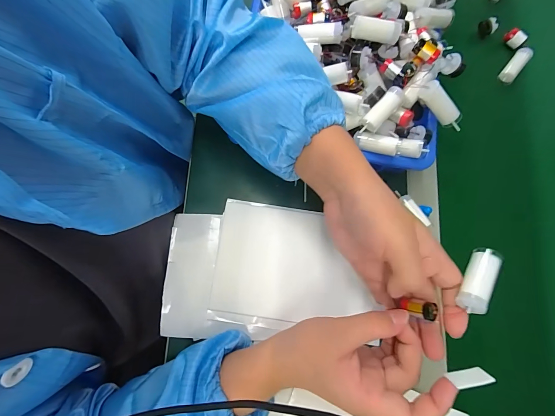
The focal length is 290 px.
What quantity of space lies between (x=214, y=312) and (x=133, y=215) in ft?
0.510

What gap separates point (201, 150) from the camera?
40.4 centimetres

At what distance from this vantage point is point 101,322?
0.982ft

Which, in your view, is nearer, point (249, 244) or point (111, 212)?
point (111, 212)

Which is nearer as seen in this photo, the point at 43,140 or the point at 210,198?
the point at 43,140

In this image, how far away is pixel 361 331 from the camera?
248 mm

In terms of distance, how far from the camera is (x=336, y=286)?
368 millimetres

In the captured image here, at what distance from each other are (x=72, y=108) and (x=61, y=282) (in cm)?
13.4

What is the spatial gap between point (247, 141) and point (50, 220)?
184 mm

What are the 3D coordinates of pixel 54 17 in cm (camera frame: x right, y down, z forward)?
(-12.9, -11.0, 17.0)

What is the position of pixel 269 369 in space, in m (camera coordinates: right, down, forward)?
(-0.007, 0.145, 0.264)

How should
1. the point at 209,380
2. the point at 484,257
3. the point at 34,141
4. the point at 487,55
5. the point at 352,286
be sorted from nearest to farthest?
the point at 34,141, the point at 484,257, the point at 209,380, the point at 352,286, the point at 487,55

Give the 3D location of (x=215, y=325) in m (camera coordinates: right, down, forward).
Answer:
(-0.075, 0.141, 0.352)

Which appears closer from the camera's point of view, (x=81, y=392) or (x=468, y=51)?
(x=81, y=392)

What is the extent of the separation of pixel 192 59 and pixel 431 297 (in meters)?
0.313

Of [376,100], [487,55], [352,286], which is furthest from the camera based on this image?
[487,55]

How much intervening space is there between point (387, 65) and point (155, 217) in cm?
29.7

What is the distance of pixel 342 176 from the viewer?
0.829ft

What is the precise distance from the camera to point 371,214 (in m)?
0.229

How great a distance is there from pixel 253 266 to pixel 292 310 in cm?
7.1

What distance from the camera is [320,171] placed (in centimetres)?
26.9

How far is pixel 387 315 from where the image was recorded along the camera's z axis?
0.831 ft

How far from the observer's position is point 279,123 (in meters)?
0.261
